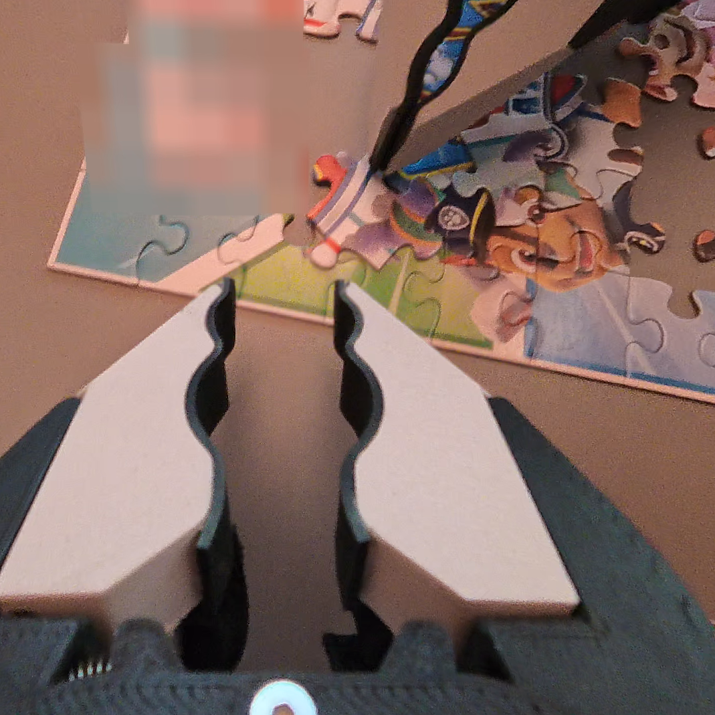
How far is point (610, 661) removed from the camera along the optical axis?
0.06 m

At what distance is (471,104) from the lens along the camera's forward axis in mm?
165

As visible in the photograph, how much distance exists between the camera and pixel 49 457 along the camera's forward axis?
76 millimetres

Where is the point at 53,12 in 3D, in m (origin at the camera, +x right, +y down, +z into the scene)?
(-0.121, -0.137, 0.194)

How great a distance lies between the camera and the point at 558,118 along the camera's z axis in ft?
0.70

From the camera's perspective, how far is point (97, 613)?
2.34 inches

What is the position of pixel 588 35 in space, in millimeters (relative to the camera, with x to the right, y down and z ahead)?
(58, -85, 148)

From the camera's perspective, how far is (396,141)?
180 mm

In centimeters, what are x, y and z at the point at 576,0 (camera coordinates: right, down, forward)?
(5.4, -9.2, 14.5)

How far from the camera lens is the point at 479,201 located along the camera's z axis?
200 mm

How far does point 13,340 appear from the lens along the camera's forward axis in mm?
165

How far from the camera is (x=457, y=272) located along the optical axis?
0.19 meters
